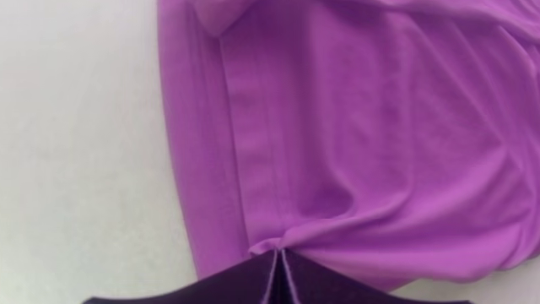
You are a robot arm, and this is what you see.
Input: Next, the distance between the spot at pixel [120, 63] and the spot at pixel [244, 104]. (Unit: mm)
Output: 75 mm
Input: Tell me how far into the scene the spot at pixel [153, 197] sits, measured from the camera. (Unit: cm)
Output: It's roughly 12.7 cm from the lens.
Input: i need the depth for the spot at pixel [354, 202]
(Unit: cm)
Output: Roughly 13.1 cm.
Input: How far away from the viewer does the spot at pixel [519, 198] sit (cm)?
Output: About 14.2 cm from the camera.
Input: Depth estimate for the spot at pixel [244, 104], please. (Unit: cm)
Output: Approximately 13.9 cm.
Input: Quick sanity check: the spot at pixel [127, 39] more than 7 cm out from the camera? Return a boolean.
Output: true
